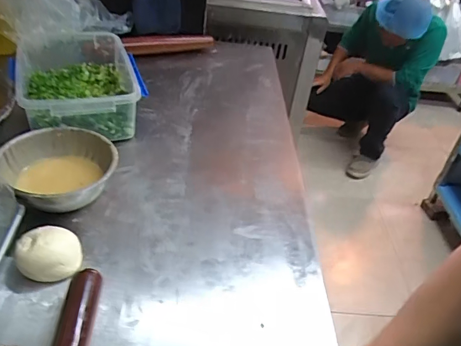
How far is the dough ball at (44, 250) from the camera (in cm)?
55.5
